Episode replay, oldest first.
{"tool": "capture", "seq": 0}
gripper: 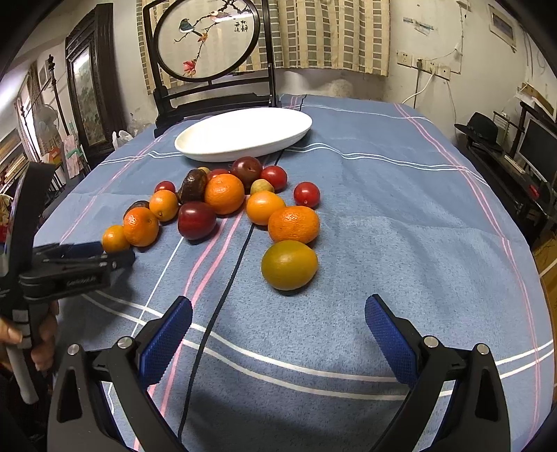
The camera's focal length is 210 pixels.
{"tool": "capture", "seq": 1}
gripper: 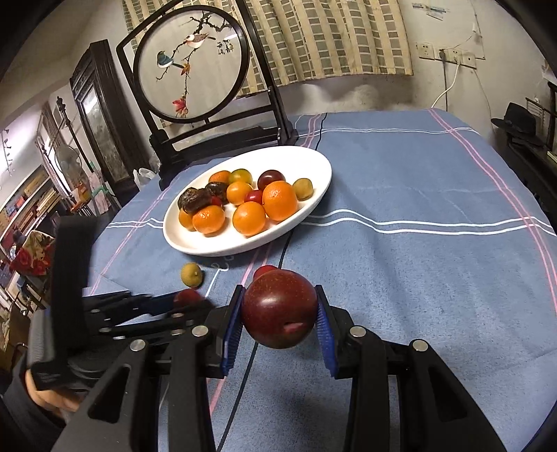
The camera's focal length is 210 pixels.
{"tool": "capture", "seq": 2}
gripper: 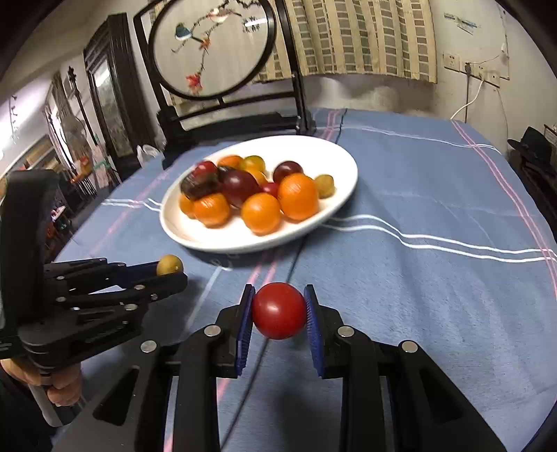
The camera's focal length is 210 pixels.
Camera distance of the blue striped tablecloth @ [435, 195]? 219 millimetres.
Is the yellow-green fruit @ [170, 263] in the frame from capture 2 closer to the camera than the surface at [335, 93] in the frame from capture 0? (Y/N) Y.
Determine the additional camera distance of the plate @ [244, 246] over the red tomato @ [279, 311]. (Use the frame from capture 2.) 71 millimetres.
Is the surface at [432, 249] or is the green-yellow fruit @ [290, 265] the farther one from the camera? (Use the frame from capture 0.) The surface at [432, 249].
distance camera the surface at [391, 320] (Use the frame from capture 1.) 142 millimetres.
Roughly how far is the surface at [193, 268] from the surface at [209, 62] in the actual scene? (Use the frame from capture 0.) 543 millimetres.
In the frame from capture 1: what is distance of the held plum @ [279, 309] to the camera 94 millimetres.
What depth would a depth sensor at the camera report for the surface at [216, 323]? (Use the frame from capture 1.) 85 millimetres.
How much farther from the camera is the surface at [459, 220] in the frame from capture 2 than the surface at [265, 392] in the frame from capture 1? 51 millimetres.
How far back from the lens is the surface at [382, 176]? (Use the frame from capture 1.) 277 millimetres.
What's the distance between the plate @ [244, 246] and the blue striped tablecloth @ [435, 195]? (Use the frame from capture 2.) 242 millimetres.
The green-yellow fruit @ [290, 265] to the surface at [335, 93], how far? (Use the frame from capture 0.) 1192 millimetres.
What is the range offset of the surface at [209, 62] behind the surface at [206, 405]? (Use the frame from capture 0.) 298 millimetres.
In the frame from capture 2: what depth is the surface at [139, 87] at 1029 millimetres.
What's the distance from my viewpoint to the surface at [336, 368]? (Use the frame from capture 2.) 64 millimetres.
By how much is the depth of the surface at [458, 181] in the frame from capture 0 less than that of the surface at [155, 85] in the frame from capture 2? 121 millimetres.
